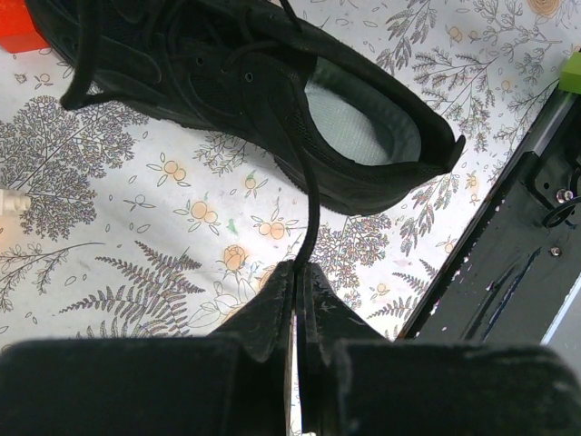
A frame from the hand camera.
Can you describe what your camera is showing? A black shoe with a pale grey inside lies on a white surface printed with plants, with a black gripper at the bottom, a dark cable-like strand across the view and a dark panel on the right.
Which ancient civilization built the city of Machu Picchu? Machu Picchu was built by the Inca in the 15th century.
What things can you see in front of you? A black shoe, a patterned surface, black gripper parts, a dark panel with screws, and bits of orange and green objects
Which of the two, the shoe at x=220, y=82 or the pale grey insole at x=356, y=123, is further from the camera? The pale grey insole.
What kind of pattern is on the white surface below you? It has a botanical print of dark fern fronds and leafy sprigs with small orange-tan round shapes.
